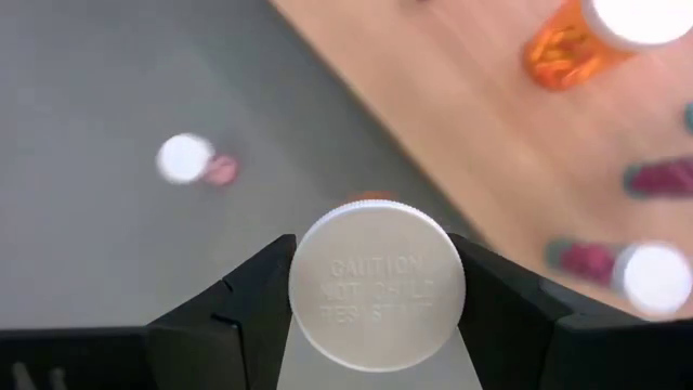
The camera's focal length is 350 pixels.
Input: relative to the white cap @ column 186, row 152, is the orange bottle down or up in the photo
Options: up | down
Output: up
Input: Is the white cap @ column 186, row 152 narrow enough to fit between gripper fingers that open to 0.015 m?
Options: Yes | No
Output: No
Input: When the orange bottle is moved to the white cap @ column 186, row 152, does it go right or left in the photo?
Options: right | left
Output: left
